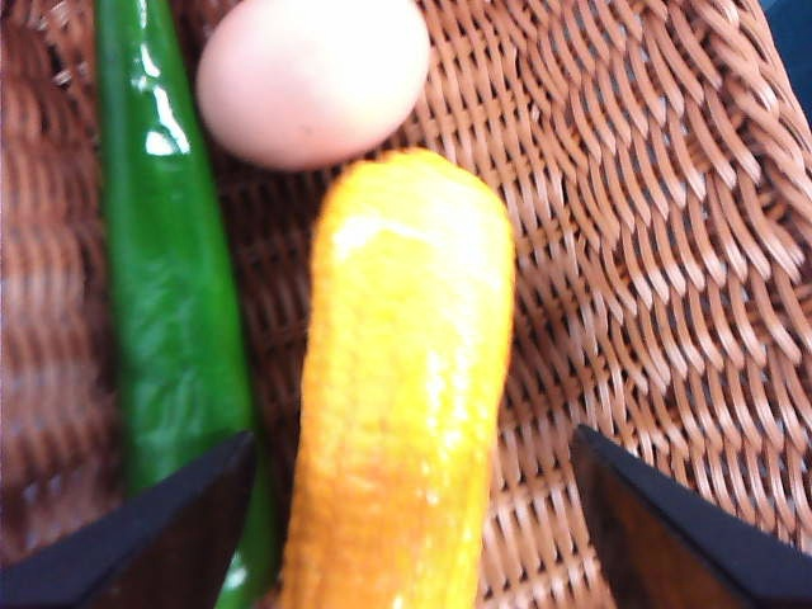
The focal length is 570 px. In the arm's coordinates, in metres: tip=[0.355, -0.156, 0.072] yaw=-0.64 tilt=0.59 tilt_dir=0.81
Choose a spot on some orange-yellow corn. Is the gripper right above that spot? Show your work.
Orange-yellow corn: at (406, 382)
Spot straight below the gripper: (420, 443)
Error right in the picture ≈ -0.003 m
Error up in the picture ≈ 0.013 m
Picture right, in the arm's axes = (cos(yaw), sin(yaw)) = (cos(-0.64), sin(-0.64)) = (0.802, -0.597)
Picture up, in the arm's axes = (-sin(yaw), cos(yaw)) = (0.597, 0.802)
Move = error right × picture right + error up × picture up = -0.003 × (0.802, -0.597) + 0.013 × (0.597, 0.802) = (0.005, 0.012) m
Target = tip + move = (0.355, -0.156) + (0.005, 0.012) = (0.360, -0.144) m
Distance to move = √(0.005² + 0.012²) = 0.013 m
Lined up (within 0.02 m)? 0.013 < 0.02, so yes
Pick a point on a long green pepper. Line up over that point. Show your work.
Long green pepper: at (171, 281)
Spot straight below the gripper: (420, 443)
Error right in the picture ≈ -0.057 m
Error up in the picture ≈ 0.038 m
Picture right, in the arm's axes = (cos(yaw), sin(yaw)) = (cos(-0.64), sin(-0.64)) = (0.802, -0.597)
Picture up, in the arm's axes = (-sin(yaw), cos(yaw)) = (0.597, 0.802)
Move = error right × picture right + error up × picture up = -0.057 × (0.802, -0.597) + 0.038 × (0.597, 0.802) = (-0.023, 0.065) m
Target = tip + move = (0.355, -0.156) + (-0.023, 0.065) = (0.332, -0.091) m
Distance to move = √((-0.023)² + 0.065²) = 0.069 m
Lined up before moving (within 0.02 m)? 0.069 ≥ 0.02, so no
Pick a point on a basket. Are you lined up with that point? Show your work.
Basket: at (660, 254)
Spot straight below the gripper: (420, 443)
Error right in the picture ≈ 0.068 m
Error up in the picture ≈ 0.051 m
Picture right, in the arm's axes = (cos(yaw), sin(yaw)) = (cos(-0.64), sin(-0.64)) = (0.802, -0.597)
Picture up, in the arm's axes = (-sin(yaw), cos(yaw)) = (0.597, 0.802)
Move = error right × picture right + error up × picture up = 0.068 × (0.802, -0.597) + 0.051 × (0.597, 0.802) = (0.085, 0.000) m
Target = tip + move = (0.355, -0.156) + (0.085, 0.000) = (0.440, -0.156) m
Distance to move = √(0.085² + 0.000²) = 0.085 m
Lined up (within 0.02 m)? 0.085 ≥ 0.02, so no
